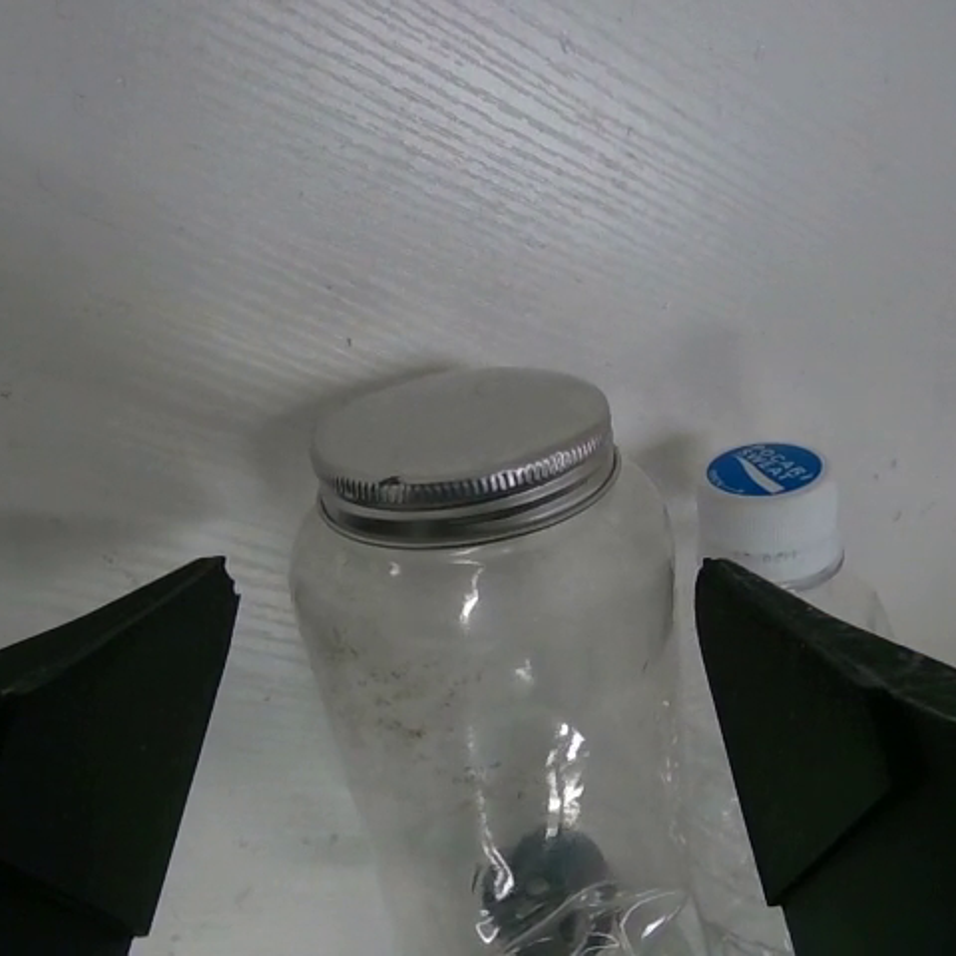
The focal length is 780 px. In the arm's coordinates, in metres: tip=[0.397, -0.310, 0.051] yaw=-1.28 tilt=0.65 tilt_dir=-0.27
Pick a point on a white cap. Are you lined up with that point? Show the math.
White cap: pixel (767, 496)
Going straight down, the gripper lands at: (409, 511)
Error right in the image: about 0.066 m
Error up in the image: about 0.008 m
Image right, in the arm's axes = (cos(yaw), sin(yaw)) = (cos(-1.28), sin(-1.28)) = (0.287, -0.958)
Image up, in the arm's axes = (-sin(yaw), cos(yaw)) = (0.958, 0.287)
Move = error right * image right + error up * image up = 0.066 * (0.287, -0.958) + 0.008 * (0.958, 0.287) = (0.027, -0.061) m
Target = tip + move = (0.397, -0.310) + (0.027, -0.061) = (0.424, -0.371) m
Distance to move = sqrt(0.027^2 + (-0.061)^2) = 0.067 m
Lined up (within 0.02 m)? 0.067 >= 0.02, so no
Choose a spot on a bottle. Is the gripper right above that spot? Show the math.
Bottle: pixel (506, 492)
Going straight down, the gripper lands at: (409, 511)
Error right in the image: about 0.006 m
Error up in the image: about 0.019 m
Image right, in the arm's axes = (cos(yaw), sin(yaw)) = (cos(-1.28), sin(-1.28)) = (0.287, -0.958)
Image up, in the arm's axes = (-sin(yaw), cos(yaw)) = (0.958, 0.287)
Move = error right * image right + error up * image up = 0.006 * (0.287, -0.958) + 0.019 * (0.958, 0.287) = (0.020, 0.000) m
Target = tip + move = (0.397, -0.310) + (0.020, 0.000) = (0.417, -0.310) m
Distance to move = sqrt(0.020^2 + 0.000^2) = 0.02000 m
Lined up (within 0.02 m)? 0.02000 >= 0.02, so no
